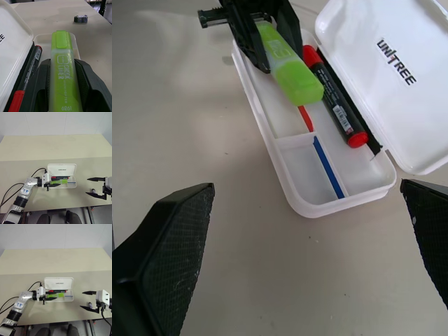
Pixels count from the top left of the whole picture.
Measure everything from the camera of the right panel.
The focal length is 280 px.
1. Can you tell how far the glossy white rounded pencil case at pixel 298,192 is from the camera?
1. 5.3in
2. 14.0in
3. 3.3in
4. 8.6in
4
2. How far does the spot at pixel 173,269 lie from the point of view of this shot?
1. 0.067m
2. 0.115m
1
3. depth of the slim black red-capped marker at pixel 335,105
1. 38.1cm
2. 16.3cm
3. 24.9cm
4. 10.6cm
3
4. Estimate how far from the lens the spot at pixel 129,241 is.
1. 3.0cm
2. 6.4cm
2
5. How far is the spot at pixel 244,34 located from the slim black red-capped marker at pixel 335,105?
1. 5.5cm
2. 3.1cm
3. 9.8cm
3
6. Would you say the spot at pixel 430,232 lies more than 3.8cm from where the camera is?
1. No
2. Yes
2
